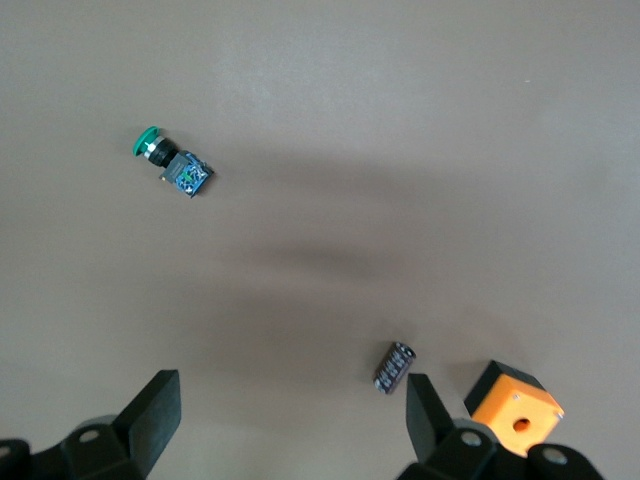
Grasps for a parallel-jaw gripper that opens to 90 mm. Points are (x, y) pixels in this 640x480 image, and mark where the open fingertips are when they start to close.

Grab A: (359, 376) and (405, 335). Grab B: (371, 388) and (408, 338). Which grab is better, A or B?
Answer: B

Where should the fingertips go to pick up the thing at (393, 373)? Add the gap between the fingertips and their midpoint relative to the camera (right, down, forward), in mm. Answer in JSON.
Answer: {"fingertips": [[376, 356], [406, 372]], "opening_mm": 46, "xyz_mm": [89, 159, 499]}

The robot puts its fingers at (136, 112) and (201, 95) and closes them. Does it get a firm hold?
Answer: No

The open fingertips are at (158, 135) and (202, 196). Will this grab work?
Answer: No

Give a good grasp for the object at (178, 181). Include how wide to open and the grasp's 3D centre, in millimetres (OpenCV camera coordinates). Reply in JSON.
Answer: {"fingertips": [[161, 183], [192, 141]], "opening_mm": 60, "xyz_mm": [-160, -87, 425]}

